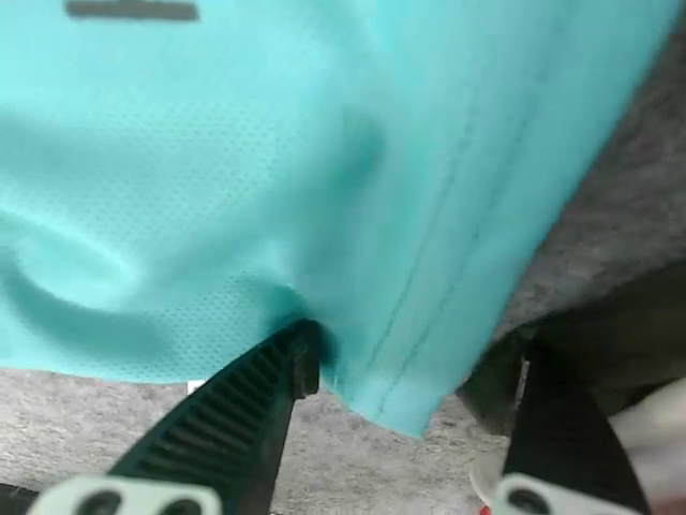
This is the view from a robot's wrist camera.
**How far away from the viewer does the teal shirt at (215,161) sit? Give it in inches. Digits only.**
3.7

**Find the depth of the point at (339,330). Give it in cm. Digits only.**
12.2

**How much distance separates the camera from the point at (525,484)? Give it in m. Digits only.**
0.074

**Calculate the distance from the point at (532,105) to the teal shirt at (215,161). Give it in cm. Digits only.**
5.8

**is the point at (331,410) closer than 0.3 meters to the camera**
yes

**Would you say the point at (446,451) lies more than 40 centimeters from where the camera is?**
no

